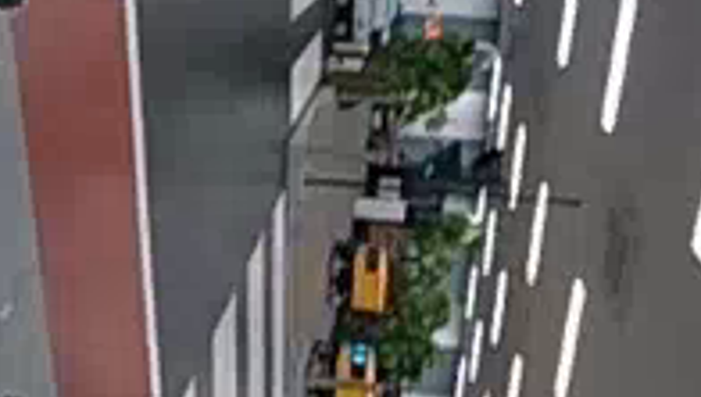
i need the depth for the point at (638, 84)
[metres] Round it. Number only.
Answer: 5.8
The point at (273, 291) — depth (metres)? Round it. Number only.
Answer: 6.5
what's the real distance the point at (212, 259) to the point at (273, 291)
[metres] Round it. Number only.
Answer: 2.0
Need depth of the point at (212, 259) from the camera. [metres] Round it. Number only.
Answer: 4.5
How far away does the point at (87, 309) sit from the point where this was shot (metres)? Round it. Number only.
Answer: 2.8
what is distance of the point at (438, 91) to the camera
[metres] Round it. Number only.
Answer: 9.4
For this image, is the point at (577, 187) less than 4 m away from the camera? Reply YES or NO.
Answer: NO
